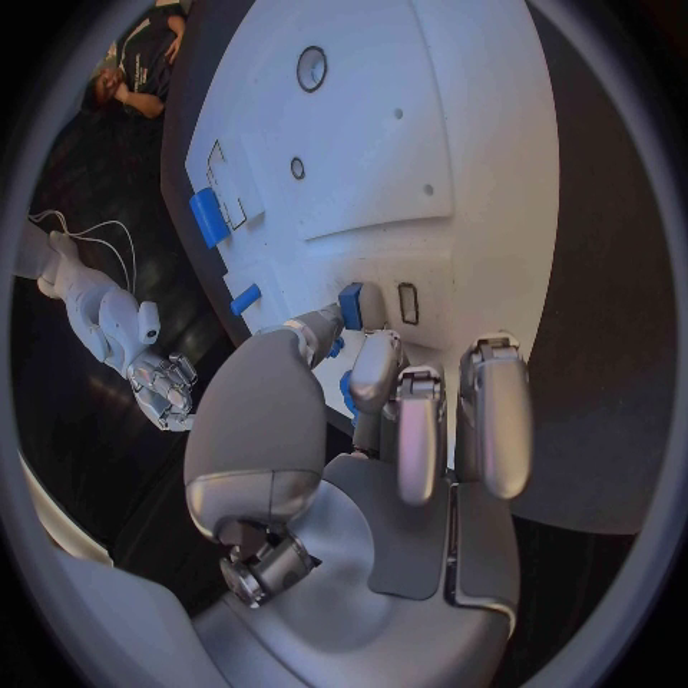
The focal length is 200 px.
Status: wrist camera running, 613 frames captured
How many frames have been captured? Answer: 613 frames
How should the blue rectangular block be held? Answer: Grip it gently by opposite sides
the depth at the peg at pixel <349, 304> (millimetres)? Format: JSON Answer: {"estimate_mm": 127}
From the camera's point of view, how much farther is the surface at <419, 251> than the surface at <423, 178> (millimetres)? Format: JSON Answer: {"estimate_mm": 24}
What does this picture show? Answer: A fisheye view from a robot hand holding a blue block over a white board with holes and slots, with other blue parts, another robot arm and a person in view.
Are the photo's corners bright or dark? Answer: Dark
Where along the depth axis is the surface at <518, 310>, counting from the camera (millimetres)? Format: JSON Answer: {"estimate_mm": 82}
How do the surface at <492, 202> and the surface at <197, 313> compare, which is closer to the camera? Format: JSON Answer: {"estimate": "surface at <492, 202>"}
